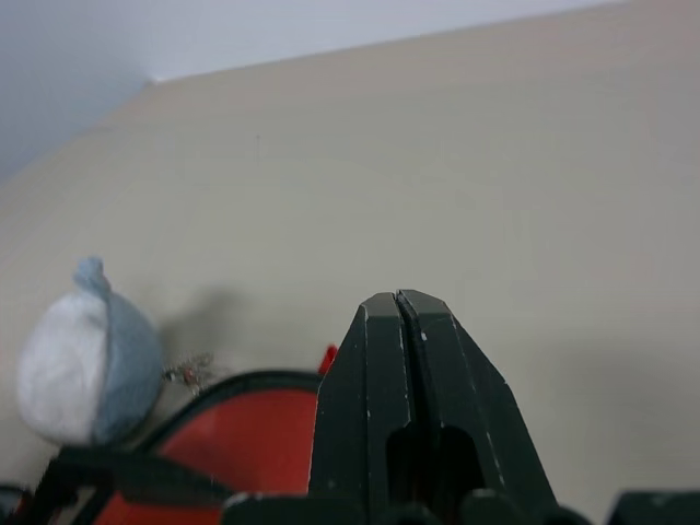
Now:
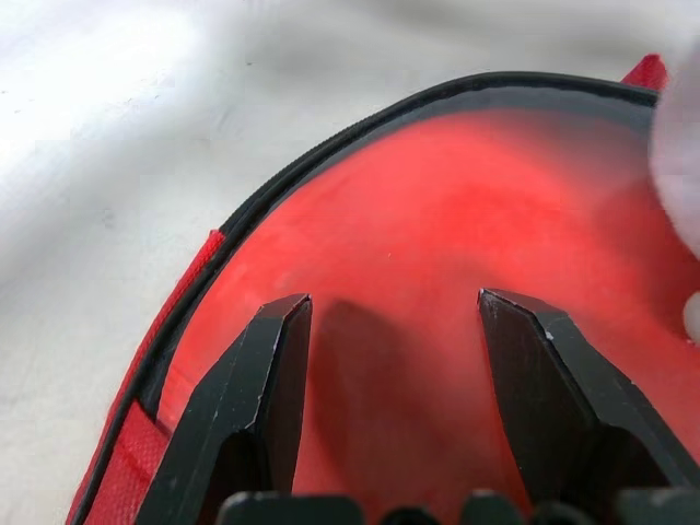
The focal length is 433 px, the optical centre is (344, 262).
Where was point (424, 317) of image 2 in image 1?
out of view
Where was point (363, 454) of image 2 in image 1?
out of view
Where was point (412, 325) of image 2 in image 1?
out of view
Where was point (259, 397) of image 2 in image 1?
on the gripper
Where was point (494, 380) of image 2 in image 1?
out of view
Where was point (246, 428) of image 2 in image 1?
on the gripper
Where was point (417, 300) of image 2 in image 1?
out of view
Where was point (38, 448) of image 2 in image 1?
out of view
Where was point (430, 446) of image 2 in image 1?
out of view
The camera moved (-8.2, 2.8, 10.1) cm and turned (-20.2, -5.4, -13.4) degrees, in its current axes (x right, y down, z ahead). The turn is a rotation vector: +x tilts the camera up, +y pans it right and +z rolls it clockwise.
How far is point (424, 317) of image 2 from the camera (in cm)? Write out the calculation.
Match in image 1: out of view, so can't triangulate
Depth ≈ 11.0 cm
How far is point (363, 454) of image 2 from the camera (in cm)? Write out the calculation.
Match in image 1: out of view, so can't triangulate
Depth ≈ 9.6 cm
